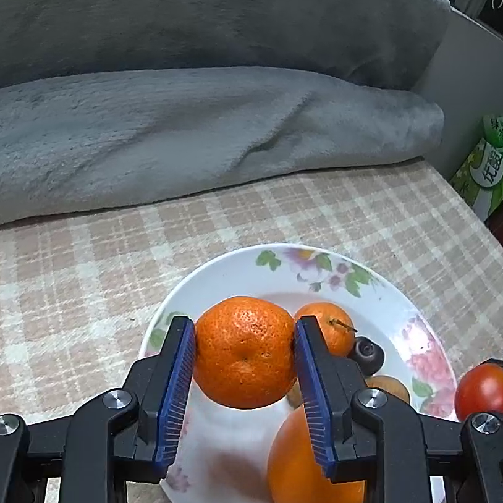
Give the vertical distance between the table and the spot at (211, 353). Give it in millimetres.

It's 78 millimetres up.

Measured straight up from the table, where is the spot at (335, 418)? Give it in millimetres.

It's 117 millimetres up.

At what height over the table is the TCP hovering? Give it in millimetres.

I'd estimate 75 millimetres.

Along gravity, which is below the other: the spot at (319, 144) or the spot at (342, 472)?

The spot at (319, 144) is lower.

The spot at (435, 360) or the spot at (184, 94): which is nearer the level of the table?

The spot at (435, 360) is lower.

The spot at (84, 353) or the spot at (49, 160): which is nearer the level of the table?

The spot at (84, 353) is lower.

